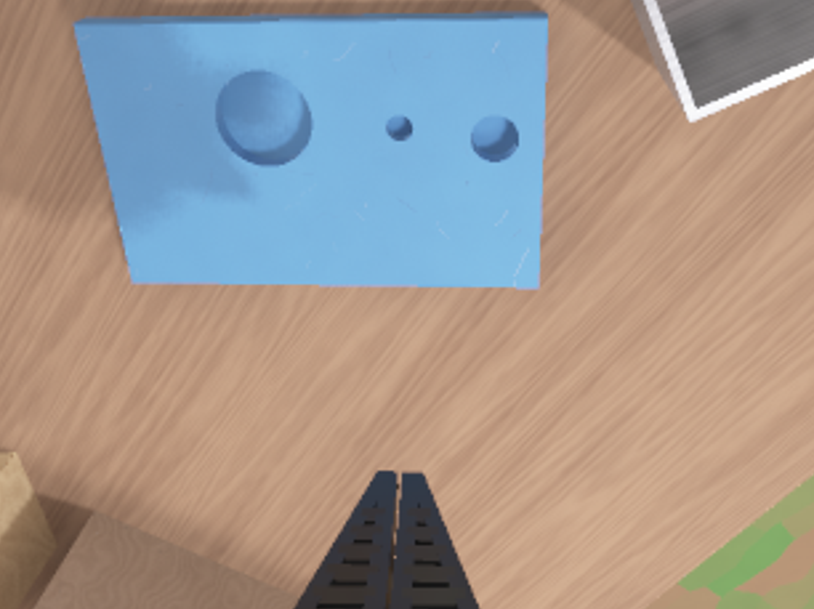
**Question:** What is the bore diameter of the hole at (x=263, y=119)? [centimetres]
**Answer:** 3 cm

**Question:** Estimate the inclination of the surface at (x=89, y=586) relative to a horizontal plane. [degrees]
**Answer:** 90 degrees

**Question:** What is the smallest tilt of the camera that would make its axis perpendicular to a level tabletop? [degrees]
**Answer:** 30 degrees

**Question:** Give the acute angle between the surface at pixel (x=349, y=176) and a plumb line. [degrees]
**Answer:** 90 degrees

